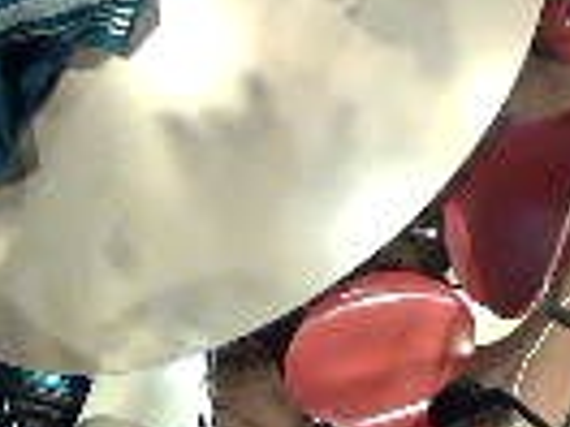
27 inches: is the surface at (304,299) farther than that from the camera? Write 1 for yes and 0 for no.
0
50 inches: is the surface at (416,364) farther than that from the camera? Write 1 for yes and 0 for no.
0
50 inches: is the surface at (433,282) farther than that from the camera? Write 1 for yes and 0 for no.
0
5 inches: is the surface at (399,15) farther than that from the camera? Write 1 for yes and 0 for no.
1
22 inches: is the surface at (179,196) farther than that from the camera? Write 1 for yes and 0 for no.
0
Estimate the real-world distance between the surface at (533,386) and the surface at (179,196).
2536 millimeters
